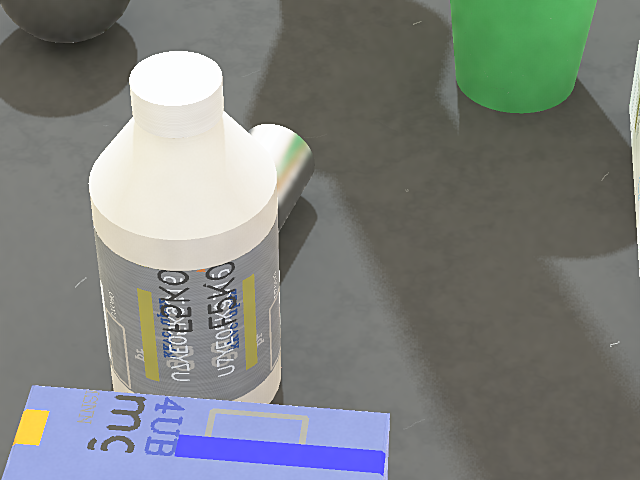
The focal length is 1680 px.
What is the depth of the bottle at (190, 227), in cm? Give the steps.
Physical span ≈ 6.2 cm
Opposite edges: (94, 230), (277, 225)
Span in pixels = √((277 - 94)² + (230 - 225)²) = 183 px
Distance = focal length · physical span / span in pixels = 1680 · 6.2 / 183 = 56.9 cm
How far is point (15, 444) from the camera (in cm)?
32.4
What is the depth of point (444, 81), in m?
0.77
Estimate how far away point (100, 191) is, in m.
0.56
